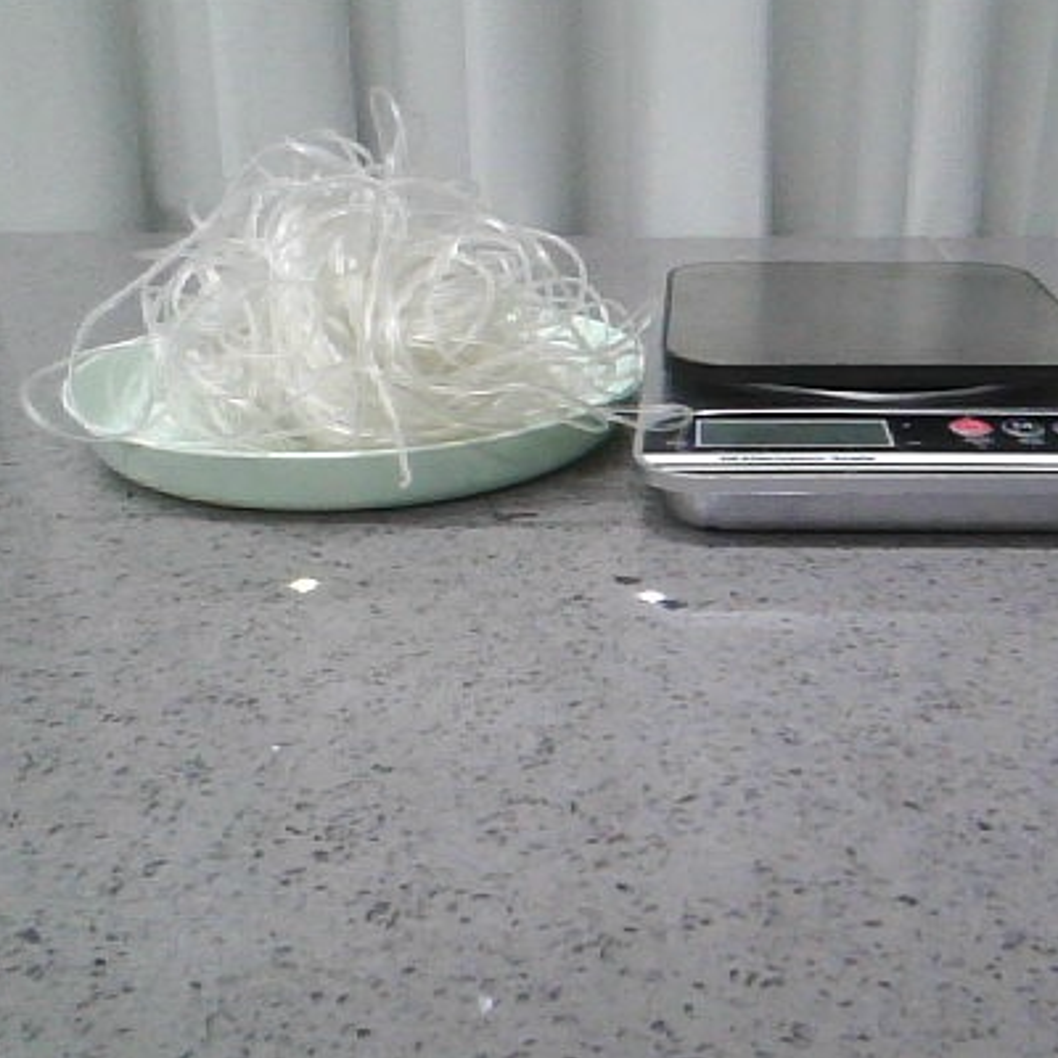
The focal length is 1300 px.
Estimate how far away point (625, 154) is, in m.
0.817
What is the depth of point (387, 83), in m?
0.797
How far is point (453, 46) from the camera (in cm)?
77.4
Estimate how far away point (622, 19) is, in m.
0.792
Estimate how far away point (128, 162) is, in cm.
78.1
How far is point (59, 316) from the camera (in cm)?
78.9
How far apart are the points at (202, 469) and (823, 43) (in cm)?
58.2
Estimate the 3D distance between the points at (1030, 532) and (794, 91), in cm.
54.2
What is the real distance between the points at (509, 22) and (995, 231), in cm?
31.7
